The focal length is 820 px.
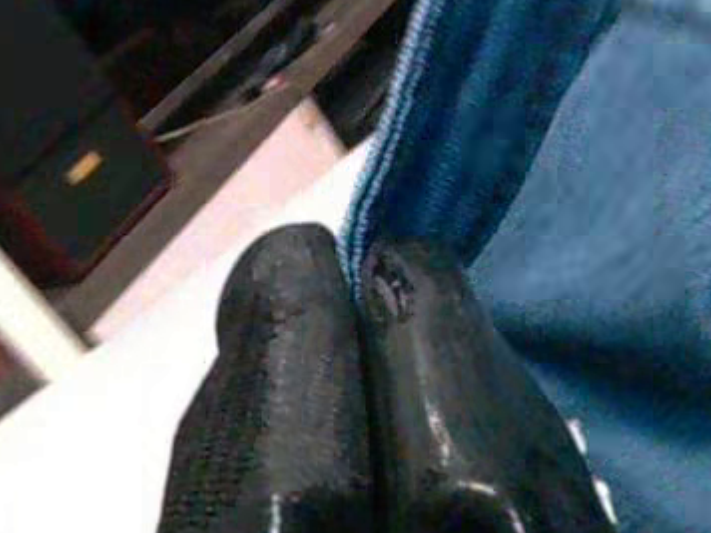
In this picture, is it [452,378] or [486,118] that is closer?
[452,378]

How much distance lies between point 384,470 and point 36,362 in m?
0.98

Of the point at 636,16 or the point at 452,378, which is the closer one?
the point at 452,378

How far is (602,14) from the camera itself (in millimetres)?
104

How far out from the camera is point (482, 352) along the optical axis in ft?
0.24

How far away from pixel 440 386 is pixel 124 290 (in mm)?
1036

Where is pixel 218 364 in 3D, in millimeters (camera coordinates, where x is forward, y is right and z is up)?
(74, -13, -9)

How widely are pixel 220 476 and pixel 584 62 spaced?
0.07m

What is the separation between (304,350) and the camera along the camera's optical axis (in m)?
0.07

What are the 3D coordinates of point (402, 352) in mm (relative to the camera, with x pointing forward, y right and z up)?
(74, 4, -8)

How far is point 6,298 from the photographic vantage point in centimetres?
93.8

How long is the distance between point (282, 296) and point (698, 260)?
5.1 centimetres

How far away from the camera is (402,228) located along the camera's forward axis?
99 millimetres

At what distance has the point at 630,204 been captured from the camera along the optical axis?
102mm

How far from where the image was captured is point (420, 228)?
0.330ft

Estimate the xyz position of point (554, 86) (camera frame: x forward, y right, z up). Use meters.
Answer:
(0.105, 0.025, 0.023)

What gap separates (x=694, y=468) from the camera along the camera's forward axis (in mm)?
104

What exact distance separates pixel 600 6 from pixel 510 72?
15mm

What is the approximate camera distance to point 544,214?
0.11 m
